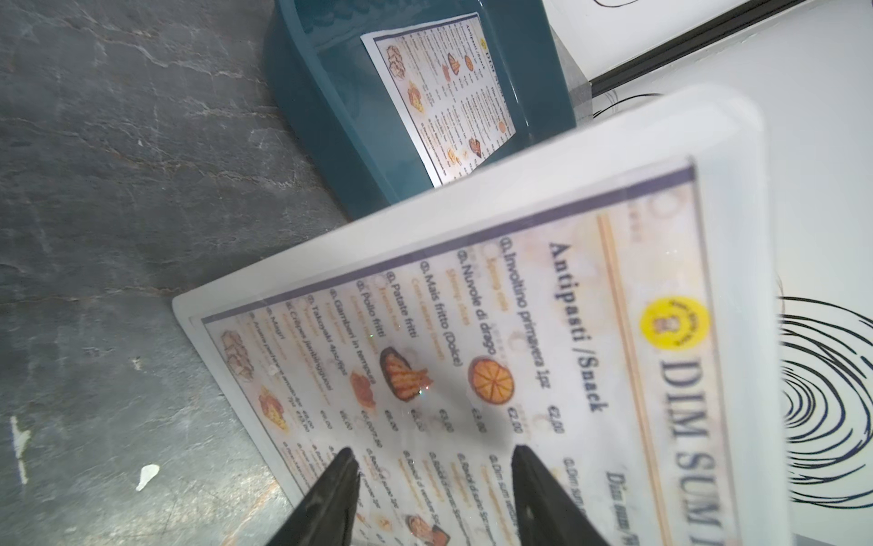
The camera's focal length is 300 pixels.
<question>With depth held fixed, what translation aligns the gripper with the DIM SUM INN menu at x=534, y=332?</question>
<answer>right: 2.7cm, then up: 3.8cm</answer>
